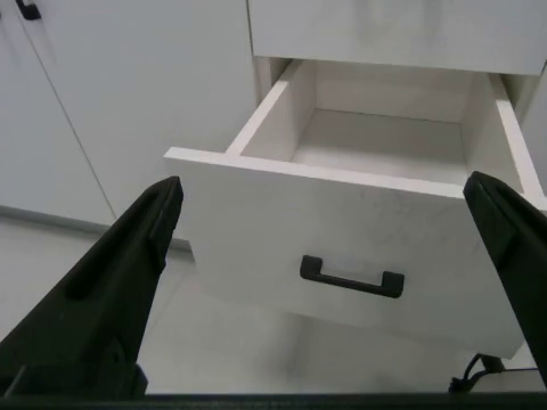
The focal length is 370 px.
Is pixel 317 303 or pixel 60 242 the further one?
pixel 60 242

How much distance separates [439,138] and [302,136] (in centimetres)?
24.2

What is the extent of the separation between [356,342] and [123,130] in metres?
0.597

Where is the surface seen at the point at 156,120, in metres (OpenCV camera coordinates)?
(-0.198, -0.144, 0.654)

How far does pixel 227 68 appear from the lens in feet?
1.830

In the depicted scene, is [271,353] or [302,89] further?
[271,353]

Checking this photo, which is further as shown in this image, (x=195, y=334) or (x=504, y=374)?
(x=195, y=334)

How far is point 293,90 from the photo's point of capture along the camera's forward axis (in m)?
0.575

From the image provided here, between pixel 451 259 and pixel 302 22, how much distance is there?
35.0 cm

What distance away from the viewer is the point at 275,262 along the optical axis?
392 millimetres

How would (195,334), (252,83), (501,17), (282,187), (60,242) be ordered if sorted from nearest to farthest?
(282,187), (501,17), (252,83), (195,334), (60,242)

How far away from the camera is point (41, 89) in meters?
0.690

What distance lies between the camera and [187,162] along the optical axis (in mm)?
344

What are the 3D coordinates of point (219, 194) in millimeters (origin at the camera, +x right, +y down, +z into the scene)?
(-50, -10, 352)

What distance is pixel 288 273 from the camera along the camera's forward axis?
39.7cm

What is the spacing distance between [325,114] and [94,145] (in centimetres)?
44.4

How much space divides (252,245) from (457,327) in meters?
0.233

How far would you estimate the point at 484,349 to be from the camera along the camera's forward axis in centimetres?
39.2

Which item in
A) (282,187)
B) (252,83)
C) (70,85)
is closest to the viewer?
(282,187)

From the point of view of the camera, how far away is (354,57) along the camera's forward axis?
49.2cm

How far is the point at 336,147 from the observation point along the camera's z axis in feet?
2.122

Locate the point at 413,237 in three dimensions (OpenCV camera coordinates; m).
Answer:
(0.123, 0.029, 0.322)

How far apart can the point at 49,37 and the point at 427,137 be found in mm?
642
